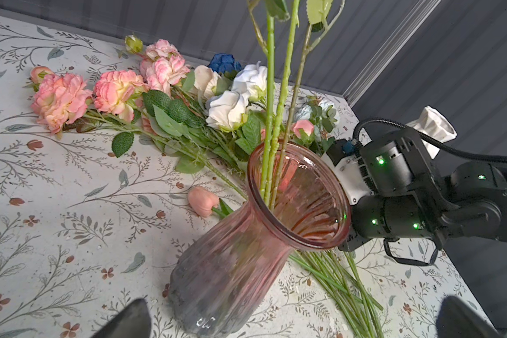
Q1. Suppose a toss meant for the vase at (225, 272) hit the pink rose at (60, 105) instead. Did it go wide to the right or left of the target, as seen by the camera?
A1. left

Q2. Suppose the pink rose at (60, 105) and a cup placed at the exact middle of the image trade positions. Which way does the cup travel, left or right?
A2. left

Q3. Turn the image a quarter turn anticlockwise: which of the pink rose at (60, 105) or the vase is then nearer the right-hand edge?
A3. the vase

